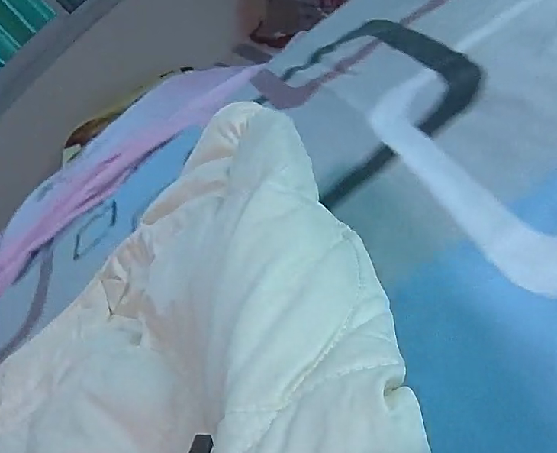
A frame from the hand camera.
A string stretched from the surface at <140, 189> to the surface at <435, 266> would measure 39 centimeters.
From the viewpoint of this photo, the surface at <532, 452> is 17 centimeters away.
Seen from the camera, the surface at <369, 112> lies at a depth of 41 centimeters.
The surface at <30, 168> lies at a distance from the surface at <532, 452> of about 194 centimeters.
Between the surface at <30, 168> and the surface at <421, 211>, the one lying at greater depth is the surface at <30, 168>.
